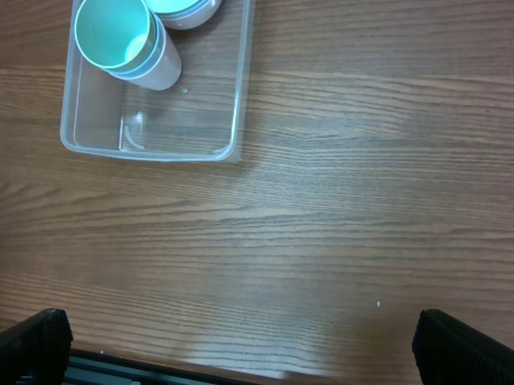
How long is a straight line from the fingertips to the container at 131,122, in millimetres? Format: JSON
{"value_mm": 414}
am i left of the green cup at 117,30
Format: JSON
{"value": false}
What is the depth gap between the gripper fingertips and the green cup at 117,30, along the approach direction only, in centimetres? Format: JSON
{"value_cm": 33.8}
